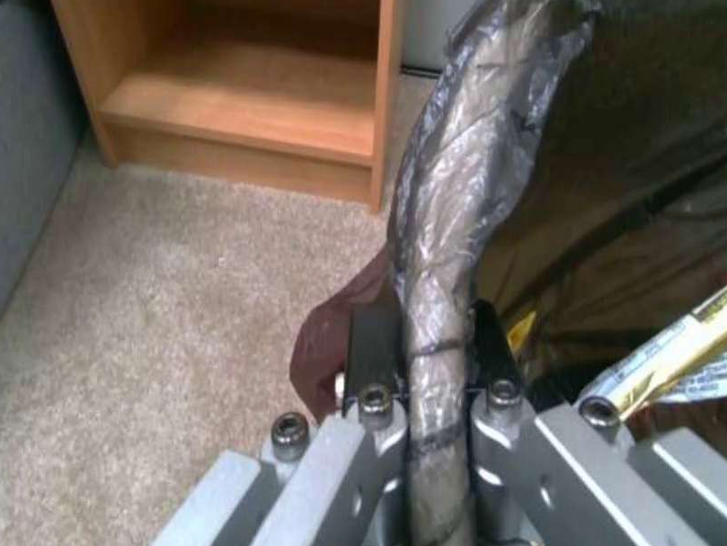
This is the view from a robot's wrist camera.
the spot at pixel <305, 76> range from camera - 66 cm.
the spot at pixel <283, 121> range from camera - 60 cm.
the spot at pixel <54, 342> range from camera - 46 cm.
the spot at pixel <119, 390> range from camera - 43 cm.
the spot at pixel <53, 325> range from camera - 47 cm.
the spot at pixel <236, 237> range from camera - 56 cm.
